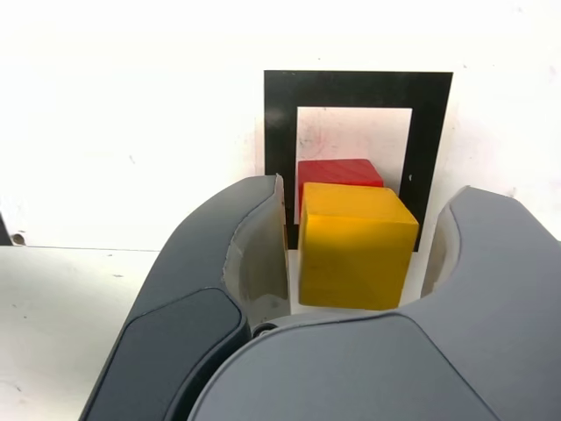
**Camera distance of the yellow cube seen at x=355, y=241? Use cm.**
The distance from the camera to the yellow cube seen at x=355, y=241 is 11.7 cm.

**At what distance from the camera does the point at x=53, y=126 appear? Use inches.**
In camera coordinates, the point at x=53, y=126 has a depth of 7.6 in.

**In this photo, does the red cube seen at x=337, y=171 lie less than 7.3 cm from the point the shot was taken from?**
Nope

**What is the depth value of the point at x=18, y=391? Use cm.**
In this image, the depth of the point at x=18, y=391 is roughly 28.6 cm.

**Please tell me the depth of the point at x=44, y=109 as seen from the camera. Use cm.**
From where the picture was taken, the point at x=44, y=109 is about 18.9 cm away.

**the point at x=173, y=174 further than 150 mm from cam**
Yep

